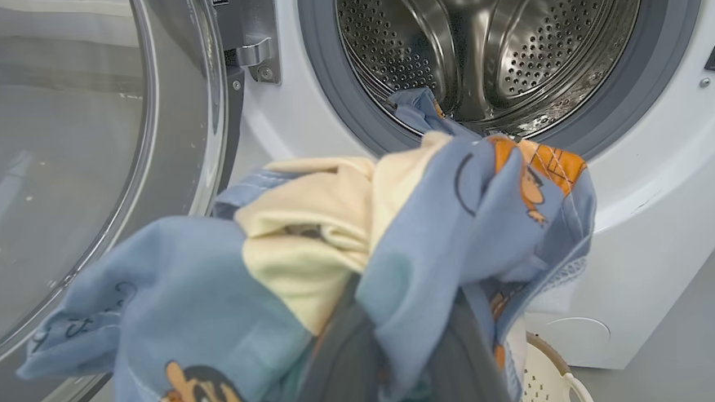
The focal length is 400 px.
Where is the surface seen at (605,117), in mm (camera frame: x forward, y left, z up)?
(343, -229, 77)

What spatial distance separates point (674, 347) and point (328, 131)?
2.082ft

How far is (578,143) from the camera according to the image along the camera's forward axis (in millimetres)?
361

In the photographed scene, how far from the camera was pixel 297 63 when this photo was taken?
351 mm

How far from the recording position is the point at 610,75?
0.356 metres

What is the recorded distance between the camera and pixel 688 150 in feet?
1.102

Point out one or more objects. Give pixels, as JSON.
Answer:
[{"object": "cartoon-print clothes", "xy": [301, 245]}]

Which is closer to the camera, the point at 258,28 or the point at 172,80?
the point at 172,80

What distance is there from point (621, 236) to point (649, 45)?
0.195 meters

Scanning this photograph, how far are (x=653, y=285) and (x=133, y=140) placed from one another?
0.525 m

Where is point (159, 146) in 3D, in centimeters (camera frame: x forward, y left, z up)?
(25.8, 11.9, 3.4)

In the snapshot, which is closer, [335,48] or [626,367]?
[335,48]

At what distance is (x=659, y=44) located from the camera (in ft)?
0.962

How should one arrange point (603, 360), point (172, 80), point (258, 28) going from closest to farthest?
point (172, 80) < point (258, 28) < point (603, 360)

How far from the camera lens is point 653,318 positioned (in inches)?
18.33

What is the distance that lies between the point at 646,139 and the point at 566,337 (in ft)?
0.943

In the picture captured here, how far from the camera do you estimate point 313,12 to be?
0.323 metres

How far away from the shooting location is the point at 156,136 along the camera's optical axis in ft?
0.851
